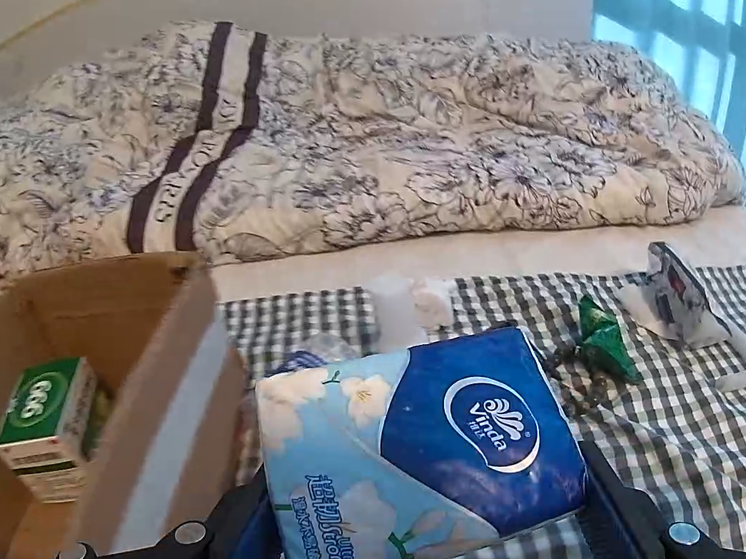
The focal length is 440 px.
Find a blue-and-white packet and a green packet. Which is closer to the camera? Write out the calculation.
Blue-and-white packet: pixel (418, 456), depth: about 9.1 cm
Green packet: pixel (601, 347), depth: about 35.9 cm
Depths: 9.1 < 35.9
Answer: blue-and-white packet
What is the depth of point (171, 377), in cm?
20.5
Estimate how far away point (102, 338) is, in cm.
30.1
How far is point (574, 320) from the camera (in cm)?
42.7
